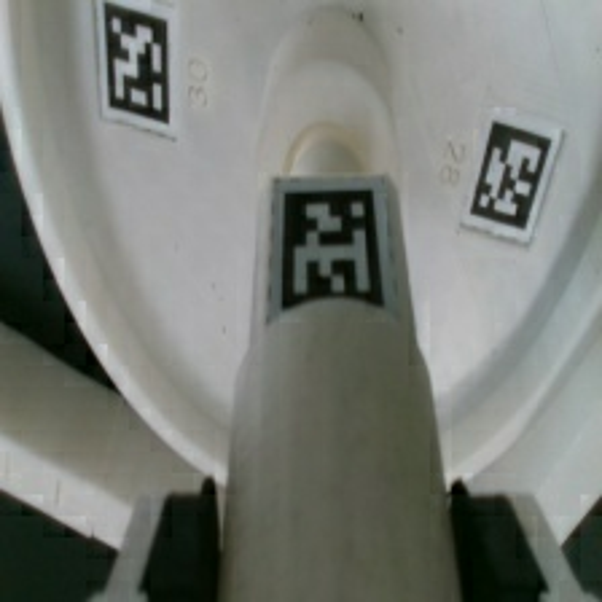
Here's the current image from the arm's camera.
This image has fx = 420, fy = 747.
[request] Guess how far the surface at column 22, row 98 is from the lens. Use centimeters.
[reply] 13.8 centimeters
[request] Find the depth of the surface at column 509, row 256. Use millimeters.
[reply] 156 millimeters
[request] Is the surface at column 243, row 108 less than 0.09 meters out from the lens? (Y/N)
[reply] N
